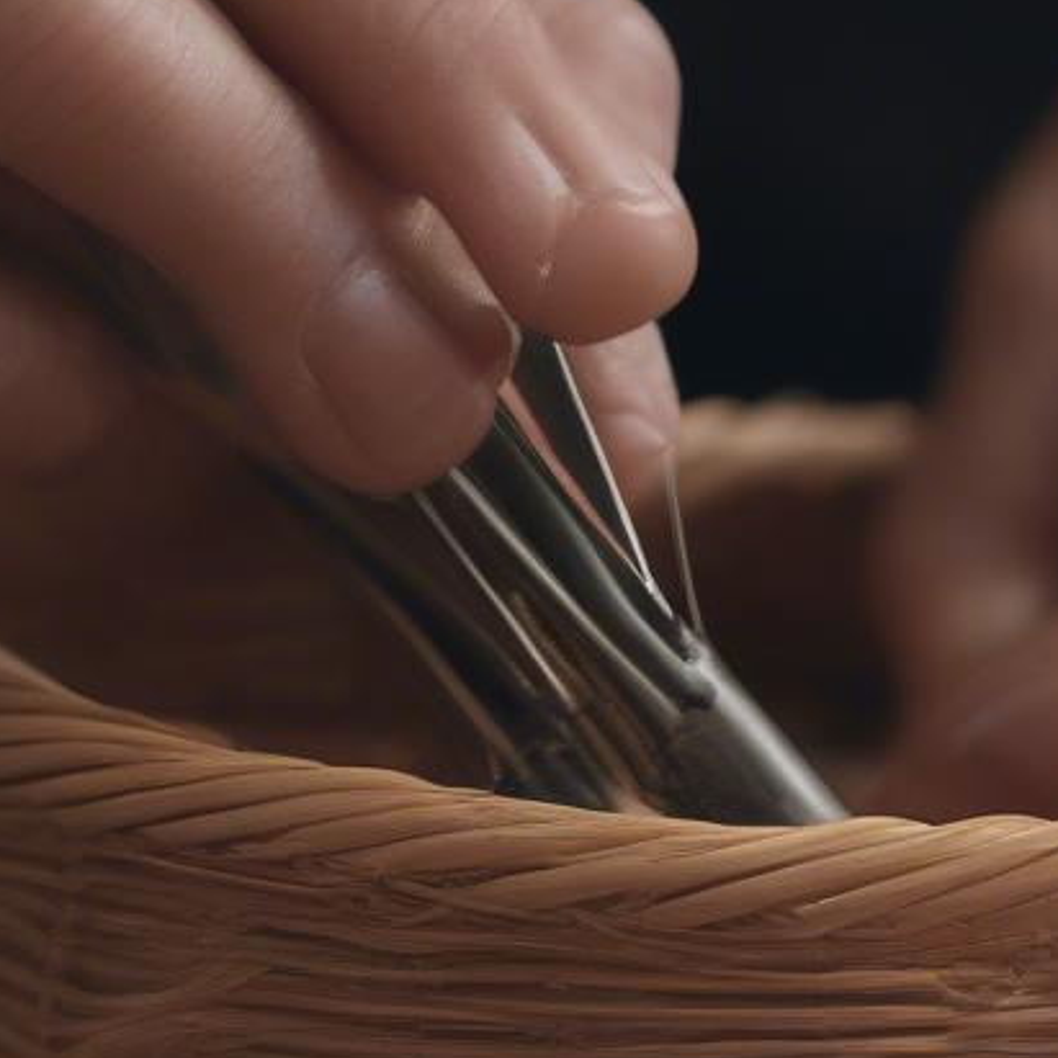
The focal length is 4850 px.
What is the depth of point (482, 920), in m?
0.420
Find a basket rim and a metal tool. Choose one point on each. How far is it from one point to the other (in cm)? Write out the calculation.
Basket rim: pixel (948, 868), depth ≈ 41.1 cm
Metal tool: pixel (526, 590), depth ≈ 45.6 cm
Gap in the image plane ≈ 4.8 cm
Depth gap = 45.6 − 41.1 = 4.5 cm
Straight-line distance = √(gap in the image plane² + depth gap²) = √(4.8² + 4.5²) = 6.6 cm
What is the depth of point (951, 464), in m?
0.562
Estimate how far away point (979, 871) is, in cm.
41.1
